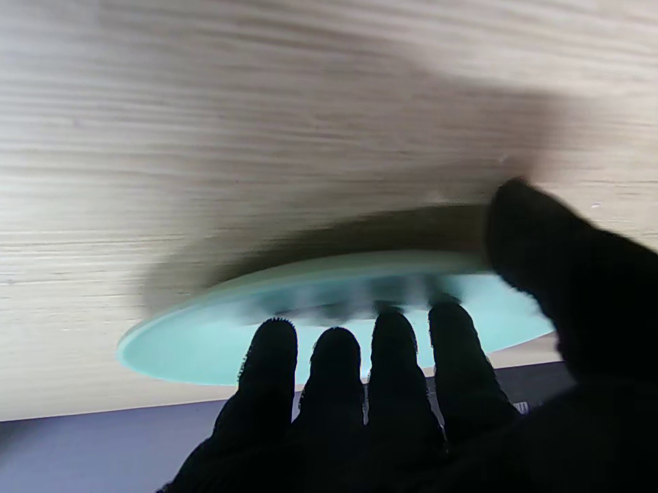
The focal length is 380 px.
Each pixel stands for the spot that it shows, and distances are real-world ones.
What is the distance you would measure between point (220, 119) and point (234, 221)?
0.035 meters

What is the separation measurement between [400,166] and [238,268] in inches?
2.62

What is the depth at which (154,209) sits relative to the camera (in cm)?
9.6

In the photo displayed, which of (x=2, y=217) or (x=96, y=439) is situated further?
(x=96, y=439)

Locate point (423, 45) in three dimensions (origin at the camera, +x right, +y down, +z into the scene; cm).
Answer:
(1.5, -3.3, 5.9)

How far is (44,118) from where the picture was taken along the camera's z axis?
0.071m

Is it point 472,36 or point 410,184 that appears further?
point 410,184

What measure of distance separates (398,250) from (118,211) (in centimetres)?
7.7

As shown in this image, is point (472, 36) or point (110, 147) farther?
point (110, 147)

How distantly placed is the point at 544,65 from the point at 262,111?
5.2cm

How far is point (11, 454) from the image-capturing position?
43.7cm

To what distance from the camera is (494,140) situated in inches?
3.11

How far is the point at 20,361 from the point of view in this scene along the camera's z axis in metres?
0.208

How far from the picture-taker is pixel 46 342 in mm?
183

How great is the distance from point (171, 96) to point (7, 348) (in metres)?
0.180

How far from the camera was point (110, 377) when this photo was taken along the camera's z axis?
261mm

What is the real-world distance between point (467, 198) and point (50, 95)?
0.294 feet

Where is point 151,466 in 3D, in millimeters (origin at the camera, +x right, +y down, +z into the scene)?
(-193, 242, 439)

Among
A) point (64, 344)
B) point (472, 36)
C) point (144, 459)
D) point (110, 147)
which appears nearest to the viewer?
point (472, 36)

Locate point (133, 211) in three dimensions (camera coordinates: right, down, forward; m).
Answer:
(-0.046, -0.009, 0.097)

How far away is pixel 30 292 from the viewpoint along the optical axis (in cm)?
13.5

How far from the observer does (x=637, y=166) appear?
0.292 feet

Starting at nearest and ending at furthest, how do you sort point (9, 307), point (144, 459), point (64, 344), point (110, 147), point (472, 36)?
point (472, 36) < point (110, 147) < point (9, 307) < point (64, 344) < point (144, 459)
